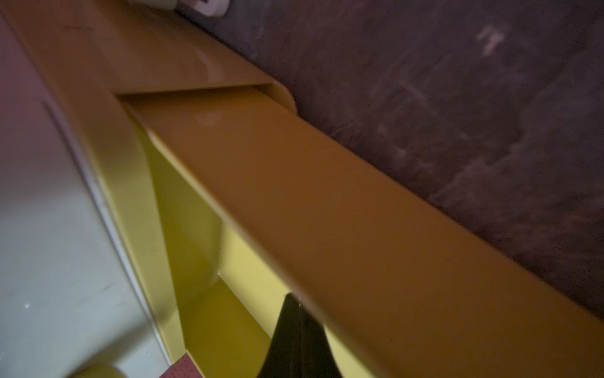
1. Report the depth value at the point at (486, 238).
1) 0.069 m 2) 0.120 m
1
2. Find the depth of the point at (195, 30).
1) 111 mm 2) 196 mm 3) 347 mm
1
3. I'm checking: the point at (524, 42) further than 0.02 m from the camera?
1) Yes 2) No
1
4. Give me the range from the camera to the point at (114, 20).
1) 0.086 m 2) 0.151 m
1
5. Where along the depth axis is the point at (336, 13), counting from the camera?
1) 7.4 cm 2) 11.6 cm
1
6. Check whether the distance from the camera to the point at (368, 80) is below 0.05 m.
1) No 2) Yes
1
